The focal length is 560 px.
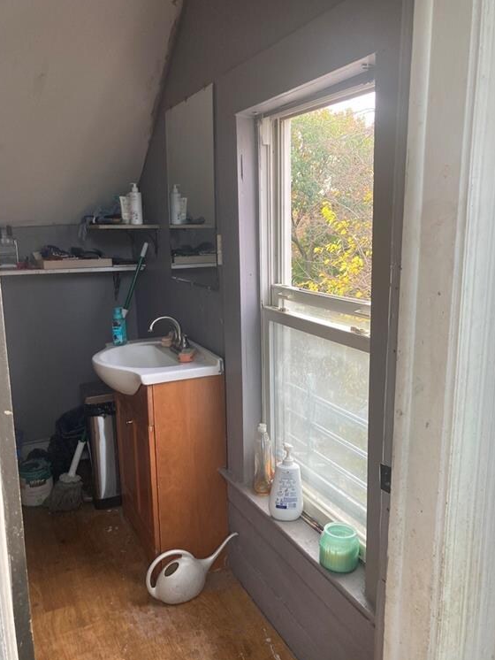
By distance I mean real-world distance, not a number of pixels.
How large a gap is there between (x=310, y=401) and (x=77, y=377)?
1.95 m

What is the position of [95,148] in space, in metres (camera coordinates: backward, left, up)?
(-2.67, 0.73, 0.87)

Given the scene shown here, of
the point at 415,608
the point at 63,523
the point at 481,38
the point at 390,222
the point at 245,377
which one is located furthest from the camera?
the point at 63,523

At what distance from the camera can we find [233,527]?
7.29 ft

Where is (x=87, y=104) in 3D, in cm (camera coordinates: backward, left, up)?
(-245, 70, 99)

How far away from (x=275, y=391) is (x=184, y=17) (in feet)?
4.94

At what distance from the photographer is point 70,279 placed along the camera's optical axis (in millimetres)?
3211

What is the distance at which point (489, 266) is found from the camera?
2.51 feet

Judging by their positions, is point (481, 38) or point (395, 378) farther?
point (395, 378)

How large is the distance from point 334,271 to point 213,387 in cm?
78

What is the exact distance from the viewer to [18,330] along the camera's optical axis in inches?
124

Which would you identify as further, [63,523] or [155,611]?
[63,523]

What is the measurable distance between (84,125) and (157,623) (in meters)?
2.10

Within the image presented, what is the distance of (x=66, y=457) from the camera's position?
298cm

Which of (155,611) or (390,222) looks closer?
(390,222)

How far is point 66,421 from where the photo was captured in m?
3.05

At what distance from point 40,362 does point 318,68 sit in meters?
2.44

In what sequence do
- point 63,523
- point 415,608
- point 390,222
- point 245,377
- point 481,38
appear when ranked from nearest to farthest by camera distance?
point 481,38
point 415,608
point 390,222
point 245,377
point 63,523

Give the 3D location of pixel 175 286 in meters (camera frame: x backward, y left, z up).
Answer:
(-2.64, 0.34, 0.21)

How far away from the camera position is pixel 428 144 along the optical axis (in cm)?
80

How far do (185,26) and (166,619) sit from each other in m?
2.24

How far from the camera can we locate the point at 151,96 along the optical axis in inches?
99.4

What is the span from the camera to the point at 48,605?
6.86 ft
